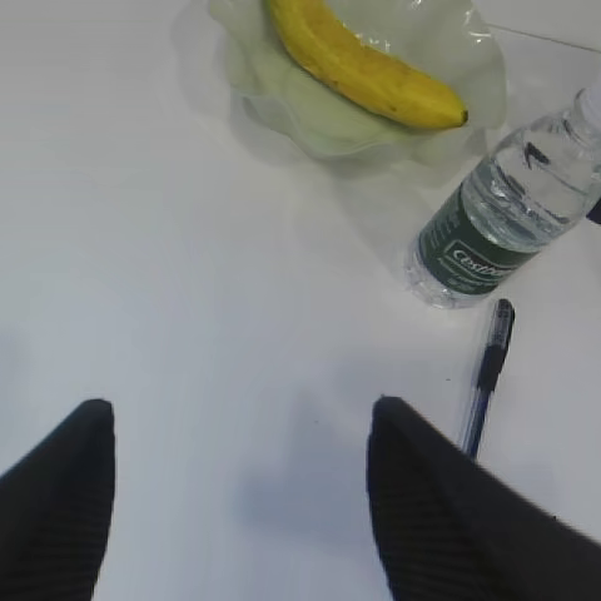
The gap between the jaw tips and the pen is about 33cm.
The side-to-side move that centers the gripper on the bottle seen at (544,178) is 15cm to the right.
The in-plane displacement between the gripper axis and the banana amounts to 10cm to the right and 5cm up.
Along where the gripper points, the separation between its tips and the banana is 38cm.
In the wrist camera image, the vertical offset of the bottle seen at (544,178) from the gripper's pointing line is 1cm up.
